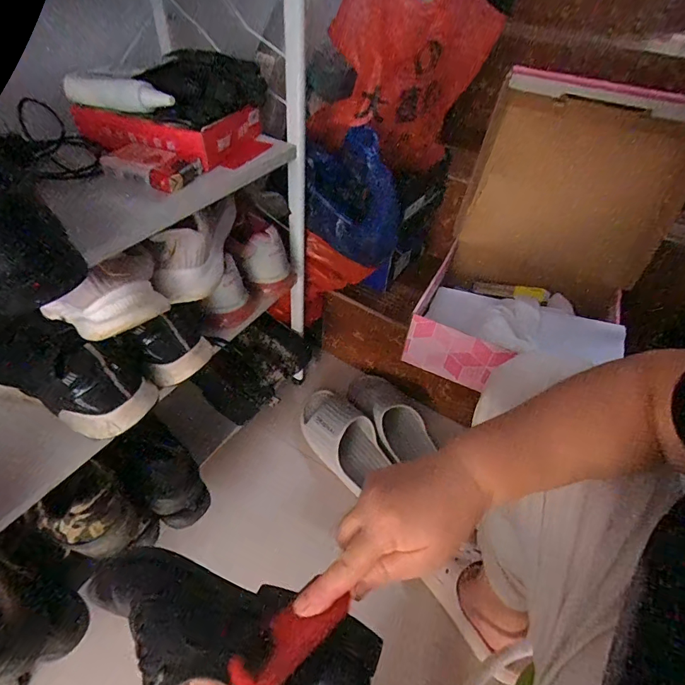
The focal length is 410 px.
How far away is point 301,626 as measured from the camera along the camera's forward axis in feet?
0.819

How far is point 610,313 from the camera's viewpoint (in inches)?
28.62

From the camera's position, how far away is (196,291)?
46.6 centimetres

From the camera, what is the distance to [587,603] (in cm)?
33.2

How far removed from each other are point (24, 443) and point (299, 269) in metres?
0.415

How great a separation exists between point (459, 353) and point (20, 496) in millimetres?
578

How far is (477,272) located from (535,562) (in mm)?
530

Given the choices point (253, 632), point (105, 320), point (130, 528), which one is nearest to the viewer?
point (253, 632)

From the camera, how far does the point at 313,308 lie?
0.779m

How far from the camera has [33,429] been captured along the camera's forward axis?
1.513 feet

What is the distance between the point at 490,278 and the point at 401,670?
0.649 meters

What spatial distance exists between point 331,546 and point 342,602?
45.3 cm

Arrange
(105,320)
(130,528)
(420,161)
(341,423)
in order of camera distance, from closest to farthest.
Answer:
(105,320), (130,528), (420,161), (341,423)

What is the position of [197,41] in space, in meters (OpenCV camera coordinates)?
(-0.182, -0.377, 0.511)

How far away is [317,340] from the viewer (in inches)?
34.49

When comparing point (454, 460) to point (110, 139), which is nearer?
point (454, 460)

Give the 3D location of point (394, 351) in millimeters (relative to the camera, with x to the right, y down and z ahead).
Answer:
(106, 17, 827)

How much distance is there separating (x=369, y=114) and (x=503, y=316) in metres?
0.353

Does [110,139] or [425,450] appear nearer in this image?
[110,139]

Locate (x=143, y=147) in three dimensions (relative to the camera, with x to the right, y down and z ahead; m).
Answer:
(-0.222, -0.218, 0.454)

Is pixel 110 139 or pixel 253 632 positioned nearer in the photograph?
pixel 253 632

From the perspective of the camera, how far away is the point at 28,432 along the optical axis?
458 millimetres

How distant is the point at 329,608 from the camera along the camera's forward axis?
0.832 ft
